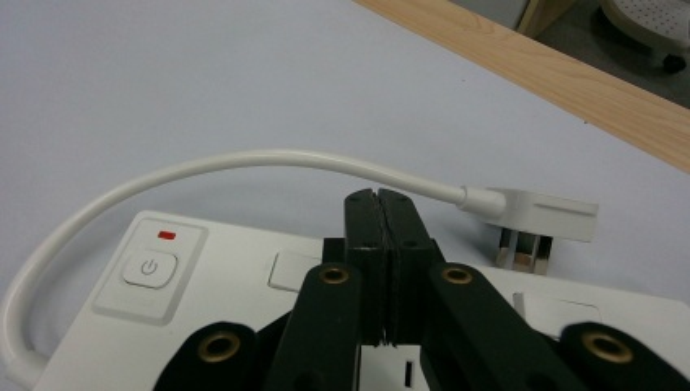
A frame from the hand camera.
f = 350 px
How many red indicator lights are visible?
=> Just one
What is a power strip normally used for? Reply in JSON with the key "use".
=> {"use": "supplying electricity to several devices from one outlet"}
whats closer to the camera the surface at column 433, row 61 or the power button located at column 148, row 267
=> the power button located at column 148, row 267
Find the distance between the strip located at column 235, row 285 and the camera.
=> 12.7 cm
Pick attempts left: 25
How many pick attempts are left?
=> 25 attempts
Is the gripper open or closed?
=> The gripper is closed.
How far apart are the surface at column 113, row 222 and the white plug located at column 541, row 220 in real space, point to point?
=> 19.0 cm
